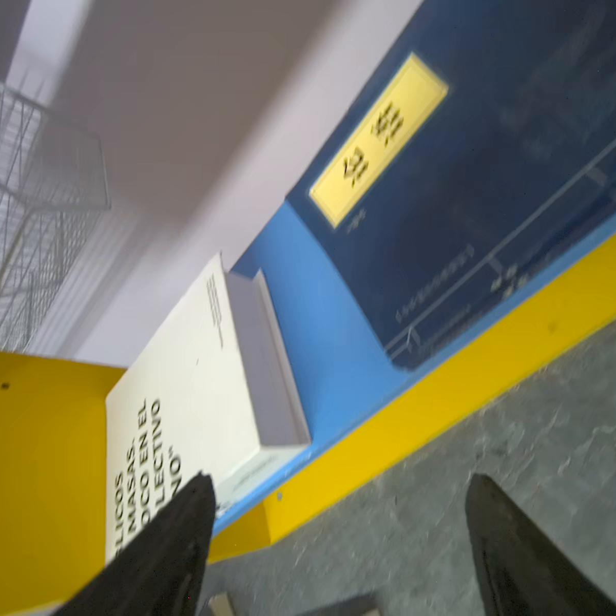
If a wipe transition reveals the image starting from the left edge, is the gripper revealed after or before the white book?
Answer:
After.
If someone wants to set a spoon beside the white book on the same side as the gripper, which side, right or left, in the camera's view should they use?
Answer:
Right.
